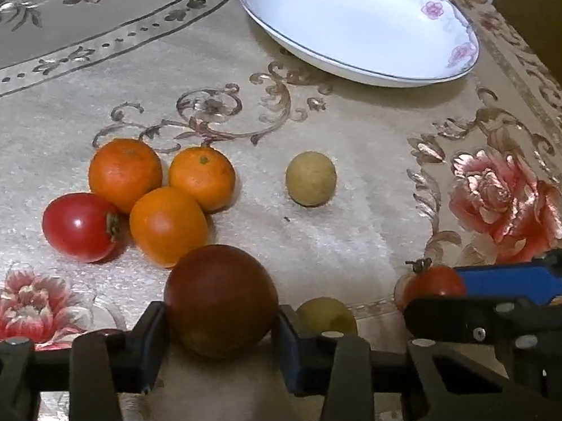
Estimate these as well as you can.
Someone faces the lens and wants the red tomato near (82, 224). Starting from the round brown fruit near (221, 300), which way should they reach, their right or left?
Answer: right
If a bug swapped left and right in a detector, which object would it wrongly call the left one, the round brown fruit near (221, 300) or the red tomato near (82, 224)?
Answer: the round brown fruit
Suppose the image is a map with north at the top. Is the red tomato near (82, 224) north of the round brown fruit near (221, 300)?
Answer: yes
